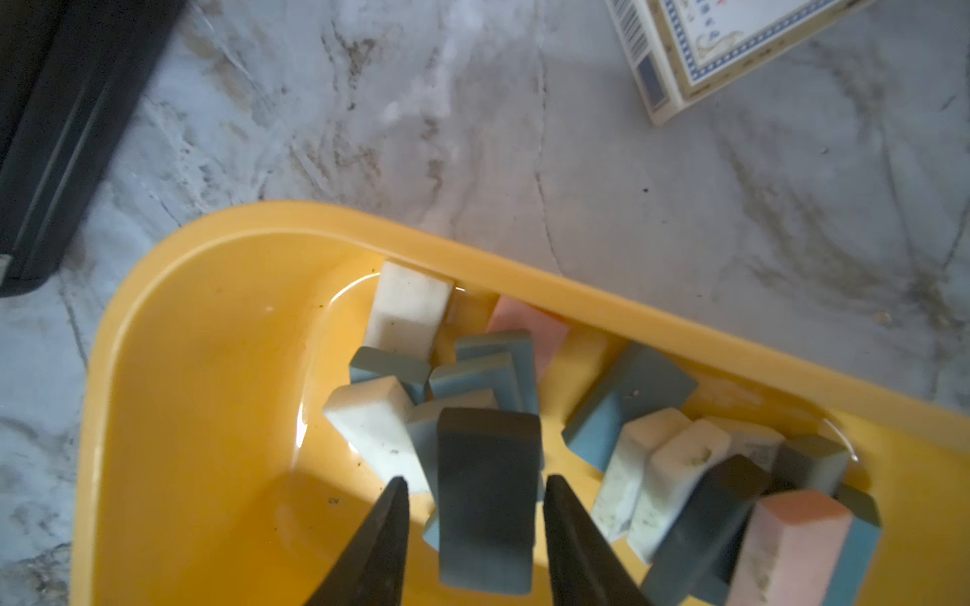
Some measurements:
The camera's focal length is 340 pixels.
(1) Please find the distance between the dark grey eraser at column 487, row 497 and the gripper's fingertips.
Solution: Distance is 1.6 centimeters.
